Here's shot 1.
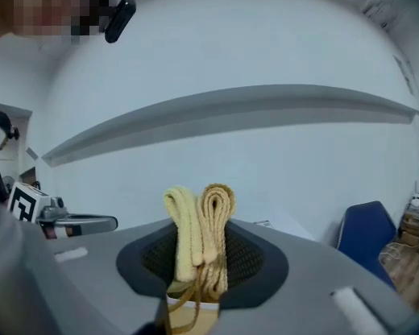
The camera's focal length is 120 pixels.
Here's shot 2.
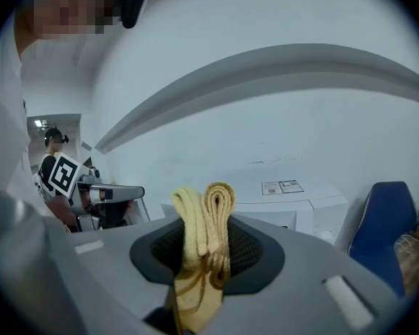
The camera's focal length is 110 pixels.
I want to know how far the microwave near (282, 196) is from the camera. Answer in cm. 19.6cm
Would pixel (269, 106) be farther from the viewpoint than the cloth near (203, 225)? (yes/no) Yes
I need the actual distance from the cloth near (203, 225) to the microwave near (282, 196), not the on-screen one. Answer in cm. 19.2cm
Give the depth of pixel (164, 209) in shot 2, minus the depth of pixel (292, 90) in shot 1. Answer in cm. -19.2cm
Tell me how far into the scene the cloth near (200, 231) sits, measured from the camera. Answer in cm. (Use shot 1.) 8.2cm
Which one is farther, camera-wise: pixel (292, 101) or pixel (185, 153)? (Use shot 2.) Pixel (185, 153)
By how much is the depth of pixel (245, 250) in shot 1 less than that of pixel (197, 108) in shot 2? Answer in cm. 54.3cm
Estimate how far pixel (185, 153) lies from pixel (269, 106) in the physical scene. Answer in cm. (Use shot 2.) 57.6cm
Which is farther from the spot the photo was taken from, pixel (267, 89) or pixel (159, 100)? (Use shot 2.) Pixel (159, 100)
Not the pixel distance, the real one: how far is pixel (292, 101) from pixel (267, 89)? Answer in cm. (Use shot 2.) 13.9cm
